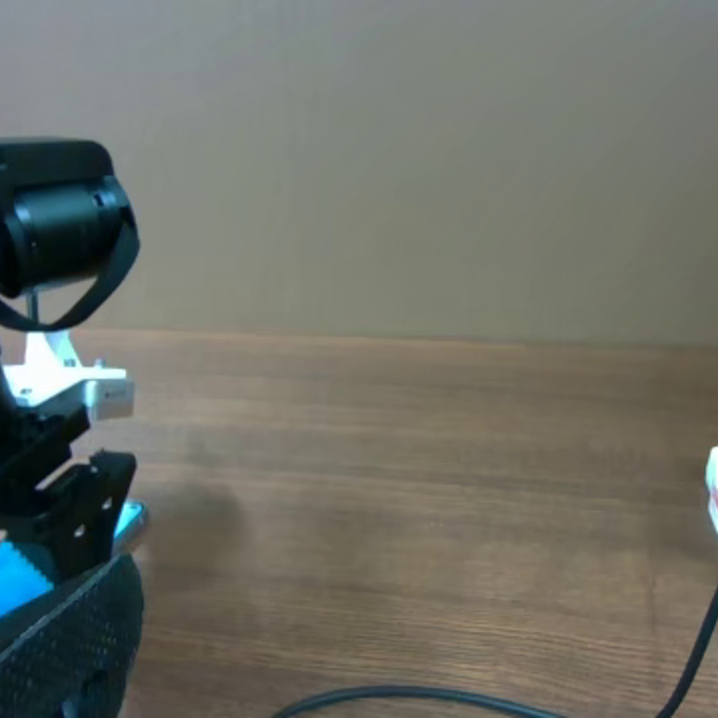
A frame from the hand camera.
sideways offset of the phone at x=2, y=581 from fingertips (millimetres; positive means right)	-241
the phone at x=2, y=581 approach depth from fingertips (millimetres)	187
